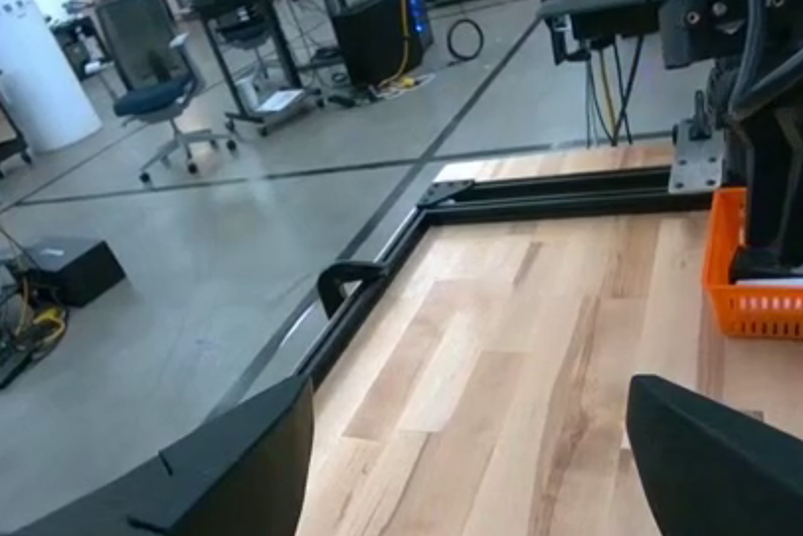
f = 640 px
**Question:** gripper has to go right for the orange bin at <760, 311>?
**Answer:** Yep

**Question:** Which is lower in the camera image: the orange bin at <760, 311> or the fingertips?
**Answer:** The fingertips

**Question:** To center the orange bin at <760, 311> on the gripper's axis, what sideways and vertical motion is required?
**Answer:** Right: 23.9 centimeters, then down: 11.9 centimeters

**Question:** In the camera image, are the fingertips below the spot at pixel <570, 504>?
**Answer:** Nope

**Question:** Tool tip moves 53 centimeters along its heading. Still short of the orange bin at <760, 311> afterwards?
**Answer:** Nope

